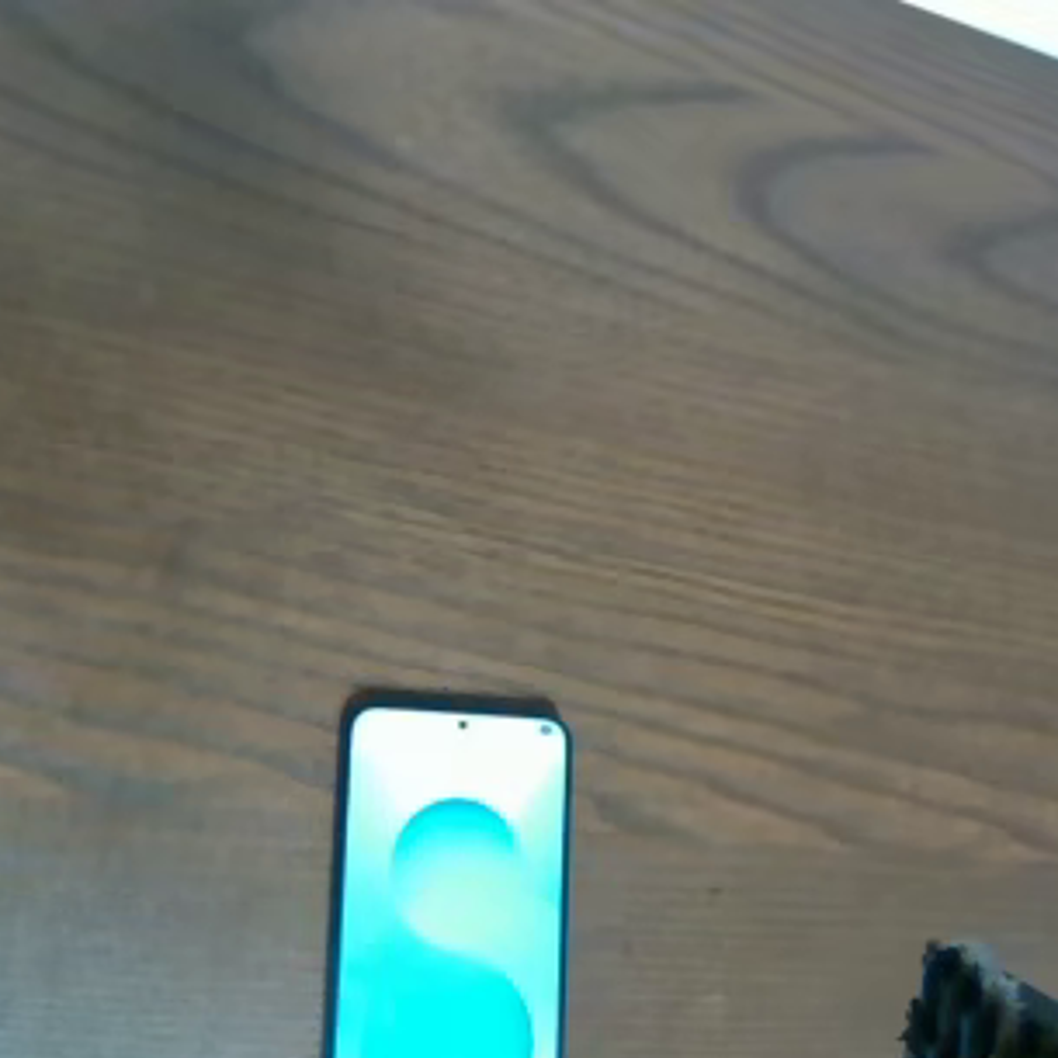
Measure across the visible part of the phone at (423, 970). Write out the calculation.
Real span ≈ 7.4 cm
Edge pixels: (330, 966), (562, 976)
Apparent span = √((562 − 330)² + (976 − 966)²) = 232 px
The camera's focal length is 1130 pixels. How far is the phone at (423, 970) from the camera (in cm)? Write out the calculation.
Distance from the camera = focal length × real span ÷ apparent span = 1130 × 7.4 ÷ 232 = 36.0 cm
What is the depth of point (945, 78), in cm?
46.9
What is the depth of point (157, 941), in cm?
32.2
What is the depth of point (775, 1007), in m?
0.385
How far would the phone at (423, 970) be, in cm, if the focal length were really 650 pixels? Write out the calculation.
Distance from the camera = focal length × real span ÷ apparent span = 650 × 7.4 ÷ 232 = 20.7 cm
